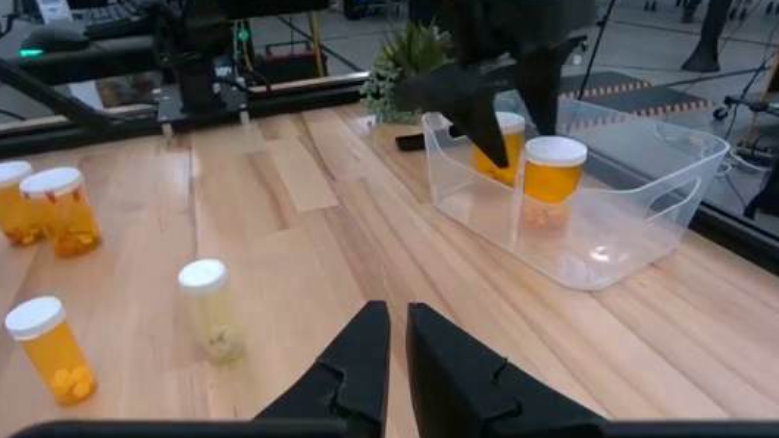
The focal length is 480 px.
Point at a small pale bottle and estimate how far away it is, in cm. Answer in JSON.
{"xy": [205, 278], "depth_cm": 27.2}
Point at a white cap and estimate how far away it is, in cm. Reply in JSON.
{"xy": [38, 315], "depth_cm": 25.0}
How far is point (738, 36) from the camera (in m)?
4.25
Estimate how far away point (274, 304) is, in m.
0.35
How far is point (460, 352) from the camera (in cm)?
7.9
